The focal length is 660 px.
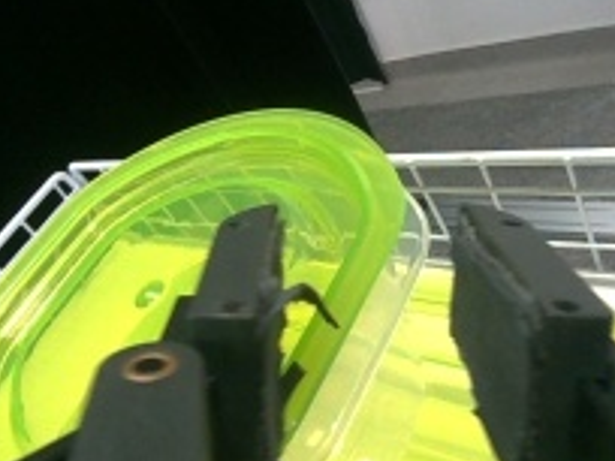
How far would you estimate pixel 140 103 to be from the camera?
137.2 centimetres

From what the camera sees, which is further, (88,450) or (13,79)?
(13,79)

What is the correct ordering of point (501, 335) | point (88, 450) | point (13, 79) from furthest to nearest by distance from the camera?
point (13, 79)
point (501, 335)
point (88, 450)

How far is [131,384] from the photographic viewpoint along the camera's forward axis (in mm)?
67

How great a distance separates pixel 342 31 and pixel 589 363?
2020 mm

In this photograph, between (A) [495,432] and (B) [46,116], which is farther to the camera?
(B) [46,116]

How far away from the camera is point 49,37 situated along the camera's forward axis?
1211 millimetres

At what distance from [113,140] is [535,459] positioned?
134.4 centimetres

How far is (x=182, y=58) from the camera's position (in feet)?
4.727

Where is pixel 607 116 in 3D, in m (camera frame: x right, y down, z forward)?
(0.702, -0.268, 1.521)

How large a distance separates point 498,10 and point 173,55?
916 mm

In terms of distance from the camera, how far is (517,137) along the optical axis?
1610 mm

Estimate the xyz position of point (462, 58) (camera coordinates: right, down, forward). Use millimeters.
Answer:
(460, -510, 1933)

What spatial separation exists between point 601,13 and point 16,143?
1416 mm

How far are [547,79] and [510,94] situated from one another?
0.098 metres

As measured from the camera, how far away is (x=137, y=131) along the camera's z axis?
137.4 centimetres

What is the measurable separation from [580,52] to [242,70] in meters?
0.900

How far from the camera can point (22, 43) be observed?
3.849 feet

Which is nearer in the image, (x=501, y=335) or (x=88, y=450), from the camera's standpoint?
(x=88, y=450)

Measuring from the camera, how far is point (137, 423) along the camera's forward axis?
62 mm

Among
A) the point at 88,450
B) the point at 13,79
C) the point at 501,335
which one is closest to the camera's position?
the point at 88,450

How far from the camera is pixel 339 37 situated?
6.570ft

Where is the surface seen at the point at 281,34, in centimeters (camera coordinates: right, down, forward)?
(-5.7, -43.3, 144.2)
